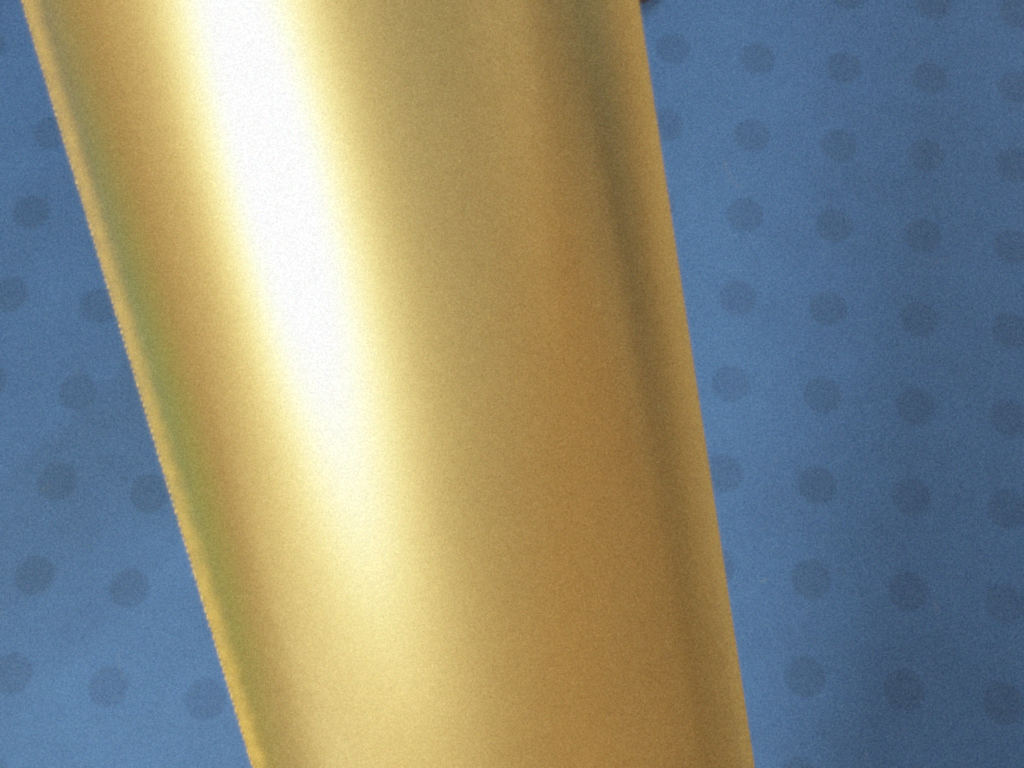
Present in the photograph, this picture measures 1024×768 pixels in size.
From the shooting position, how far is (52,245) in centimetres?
49.4

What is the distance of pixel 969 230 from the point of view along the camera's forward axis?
496mm

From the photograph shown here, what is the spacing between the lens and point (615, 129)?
118 mm

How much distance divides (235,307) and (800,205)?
1.366 ft

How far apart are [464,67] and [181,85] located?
0.078 feet

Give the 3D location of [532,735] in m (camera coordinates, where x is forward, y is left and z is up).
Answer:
(0.124, -0.002, -0.035)

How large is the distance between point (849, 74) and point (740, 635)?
23.4 cm

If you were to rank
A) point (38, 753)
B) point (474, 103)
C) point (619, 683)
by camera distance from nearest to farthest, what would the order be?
point (474, 103), point (619, 683), point (38, 753)

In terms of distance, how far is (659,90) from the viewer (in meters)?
0.513

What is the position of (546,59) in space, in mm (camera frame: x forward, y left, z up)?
(110, -3, 28)

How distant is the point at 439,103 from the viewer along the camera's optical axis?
0.105 m

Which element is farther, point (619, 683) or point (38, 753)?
point (38, 753)

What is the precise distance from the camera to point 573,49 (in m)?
0.111

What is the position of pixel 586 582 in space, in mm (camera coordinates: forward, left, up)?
(122, -7, -19)

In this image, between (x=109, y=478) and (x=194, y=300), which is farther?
(x=109, y=478)

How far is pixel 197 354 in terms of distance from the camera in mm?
115

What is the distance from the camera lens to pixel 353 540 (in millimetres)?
117

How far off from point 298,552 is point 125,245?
0.109ft

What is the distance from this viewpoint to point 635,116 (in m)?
0.121

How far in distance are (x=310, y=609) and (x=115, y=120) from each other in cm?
4.9

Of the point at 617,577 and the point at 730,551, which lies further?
the point at 730,551

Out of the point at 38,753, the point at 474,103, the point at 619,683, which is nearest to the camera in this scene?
the point at 474,103
